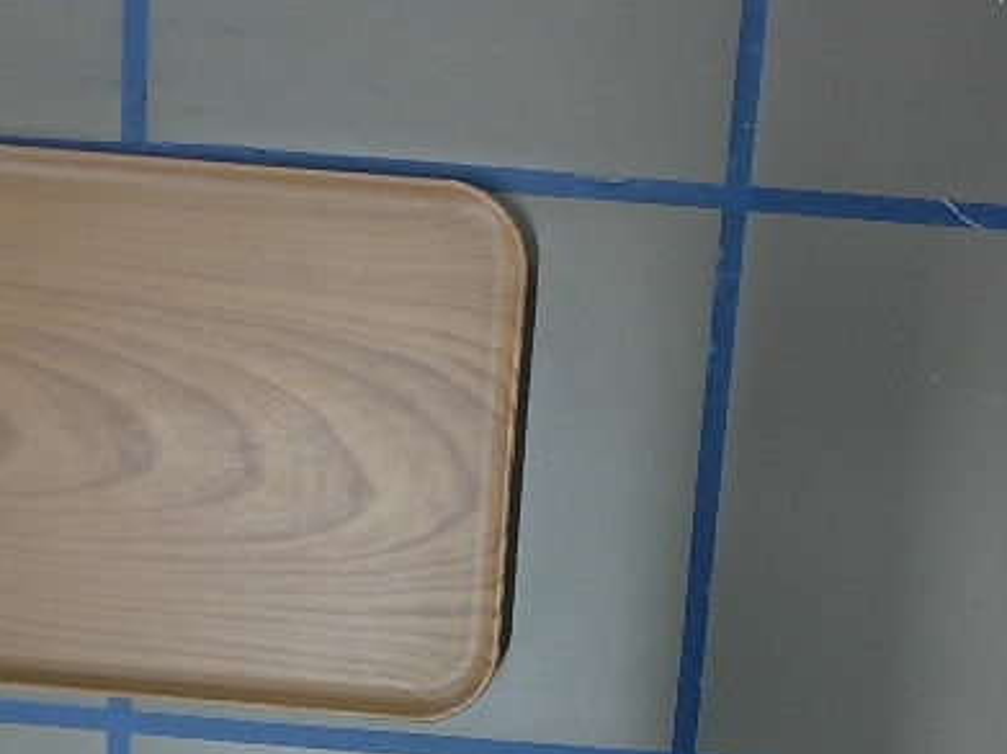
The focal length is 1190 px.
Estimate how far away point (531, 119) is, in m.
0.48
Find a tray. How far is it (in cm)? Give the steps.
Pixel: (124, 423)
Endpoints: (111, 688), (152, 159)
Size in pixels = √((152 − 111)² + (688 − 159)²) = 531 px
Real size ≈ 22.4 cm
Distance from the camera = focal length × real size ÷ size in pixels = 1190 × 22.4 ÷ 531 = 50.2 cm
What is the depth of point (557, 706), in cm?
51.3
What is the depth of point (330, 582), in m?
0.51
